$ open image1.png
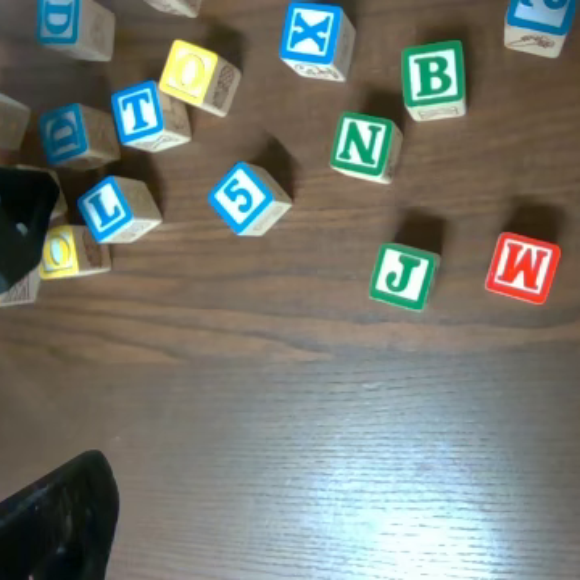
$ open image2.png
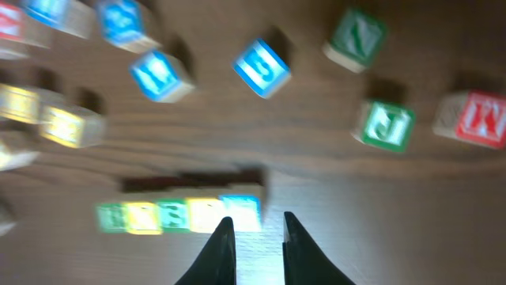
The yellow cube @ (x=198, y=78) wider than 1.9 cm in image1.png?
yes
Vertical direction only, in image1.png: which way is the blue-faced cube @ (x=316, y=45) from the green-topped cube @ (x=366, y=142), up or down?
up
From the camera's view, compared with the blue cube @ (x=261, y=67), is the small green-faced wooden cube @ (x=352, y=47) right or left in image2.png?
right
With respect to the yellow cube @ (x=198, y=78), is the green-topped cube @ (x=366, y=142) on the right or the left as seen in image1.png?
right
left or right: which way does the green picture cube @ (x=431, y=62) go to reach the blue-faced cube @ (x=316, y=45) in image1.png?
left
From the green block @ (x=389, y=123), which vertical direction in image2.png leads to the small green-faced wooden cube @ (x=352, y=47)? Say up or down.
up
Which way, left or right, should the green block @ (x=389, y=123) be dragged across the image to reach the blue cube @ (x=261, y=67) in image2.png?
left
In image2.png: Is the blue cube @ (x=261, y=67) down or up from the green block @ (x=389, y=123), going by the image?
up
